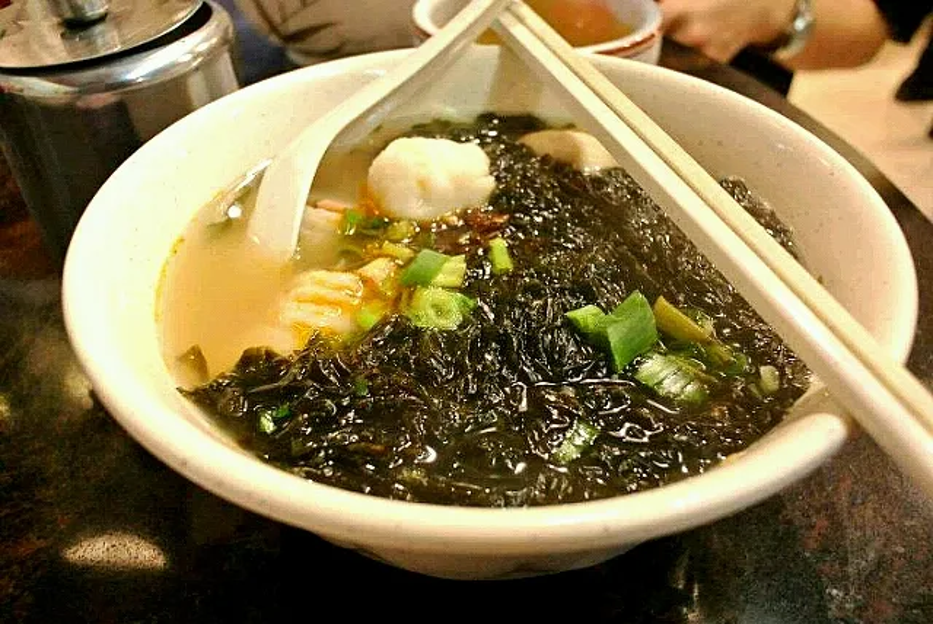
the chopped green onion at (618, 328) est. width (cm) = 2
the chopped green onion at (618, 328) depth estimate (cm) = 28
